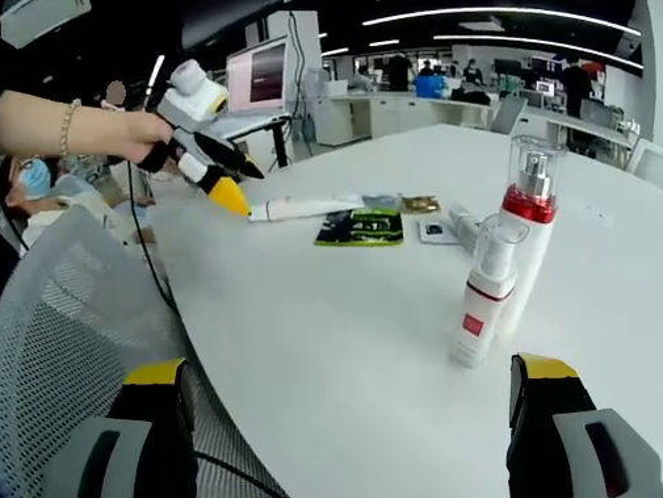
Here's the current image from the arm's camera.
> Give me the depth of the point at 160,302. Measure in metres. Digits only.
0.307
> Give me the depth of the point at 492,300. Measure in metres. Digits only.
0.144
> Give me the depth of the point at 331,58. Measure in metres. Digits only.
4.849
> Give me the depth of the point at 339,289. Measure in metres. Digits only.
0.291
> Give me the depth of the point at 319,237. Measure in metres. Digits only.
0.384
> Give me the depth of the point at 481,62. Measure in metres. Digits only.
4.202
